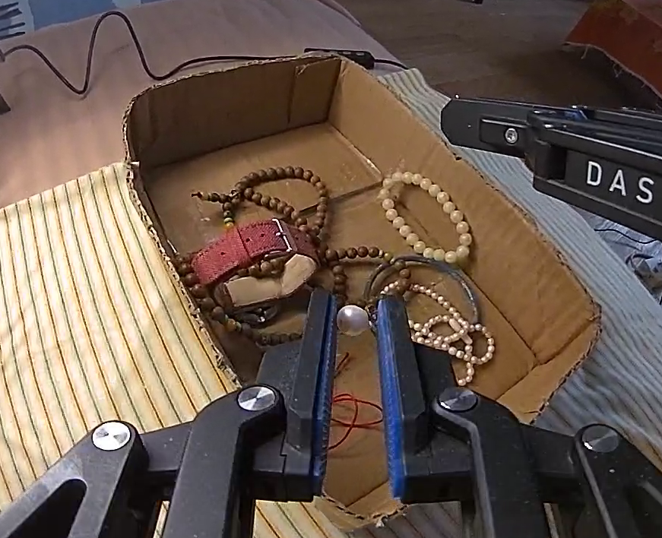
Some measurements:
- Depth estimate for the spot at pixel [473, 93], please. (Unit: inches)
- roughly 42.8 in
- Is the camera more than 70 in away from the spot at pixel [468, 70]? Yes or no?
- no
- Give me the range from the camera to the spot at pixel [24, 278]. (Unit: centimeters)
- roughly 23.8 cm
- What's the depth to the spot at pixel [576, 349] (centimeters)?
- roughly 22.1 cm
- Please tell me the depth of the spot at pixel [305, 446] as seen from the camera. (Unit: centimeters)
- roughly 7.5 cm
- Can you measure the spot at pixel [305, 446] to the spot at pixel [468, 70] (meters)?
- roughly 1.282 m
